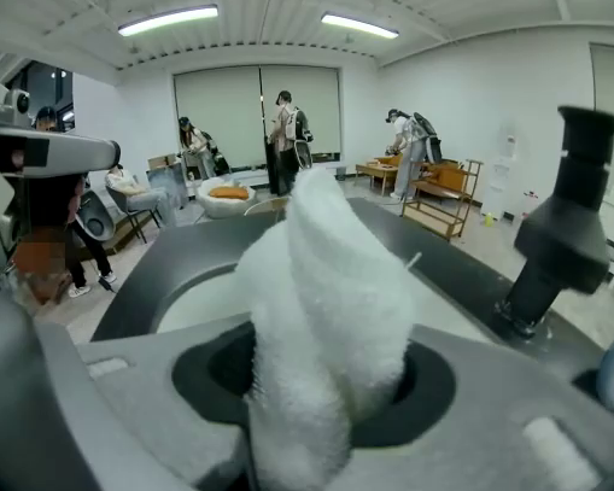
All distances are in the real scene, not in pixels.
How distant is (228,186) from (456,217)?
2.999 m

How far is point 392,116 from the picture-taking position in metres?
2.304

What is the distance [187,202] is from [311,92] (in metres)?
3.520

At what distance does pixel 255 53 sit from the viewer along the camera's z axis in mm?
2293

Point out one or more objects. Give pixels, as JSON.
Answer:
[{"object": "bunched white towel", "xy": [328, 279]}]

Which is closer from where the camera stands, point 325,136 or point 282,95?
point 282,95

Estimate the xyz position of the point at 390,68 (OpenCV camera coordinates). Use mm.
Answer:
(1849, -3839, 2686)

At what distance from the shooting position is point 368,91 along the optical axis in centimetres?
321.3

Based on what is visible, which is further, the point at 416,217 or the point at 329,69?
the point at 329,69

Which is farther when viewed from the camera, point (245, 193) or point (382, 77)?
point (382, 77)

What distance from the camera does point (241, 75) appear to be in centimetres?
258.9

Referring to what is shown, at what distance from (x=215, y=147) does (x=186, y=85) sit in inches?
58.41

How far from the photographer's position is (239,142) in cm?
331.3

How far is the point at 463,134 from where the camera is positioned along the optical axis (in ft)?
6.698

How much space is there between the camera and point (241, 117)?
3059mm

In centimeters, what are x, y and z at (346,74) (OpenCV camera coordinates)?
(86.8, -370.3, 291.6)

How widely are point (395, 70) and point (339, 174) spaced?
8.932 feet

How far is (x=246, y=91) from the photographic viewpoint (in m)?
2.795
